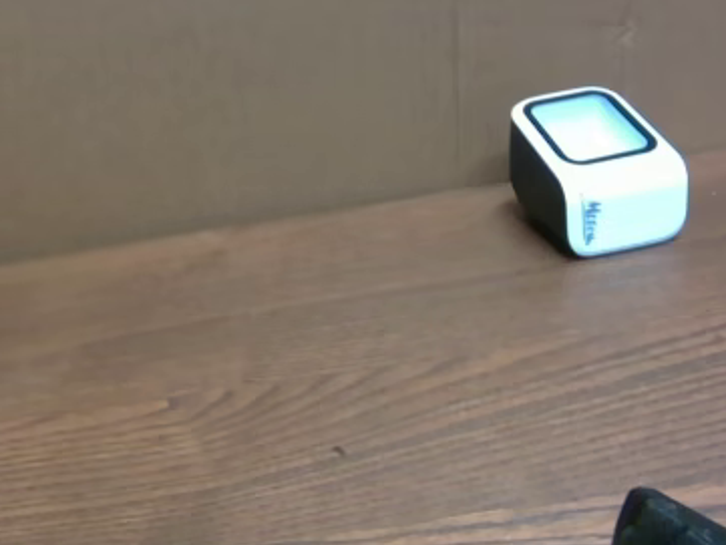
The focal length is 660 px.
The nearer to the camera, of the spot at pixel (409, 226) and the spot at pixel (57, 535), is the spot at pixel (57, 535).
Comparing the spot at pixel (493, 111) with the spot at pixel (310, 316), the object at greater depth is the spot at pixel (493, 111).
From the viewpoint of this photo, the spot at pixel (35, 344) is 0.466 m away.
The distance of the spot at pixel (85, 234) from the spot at pixel (409, 226) is about 0.316 m.
Measured point to point, the spot at pixel (336, 202) and the spot at pixel (35, 344) are 0.310 m apart.
From where the picture was taken, the spot at pixel (85, 234) is about 0.620 m away.
The distance from the camera to the spot at pixel (336, 202) is 0.643 m.
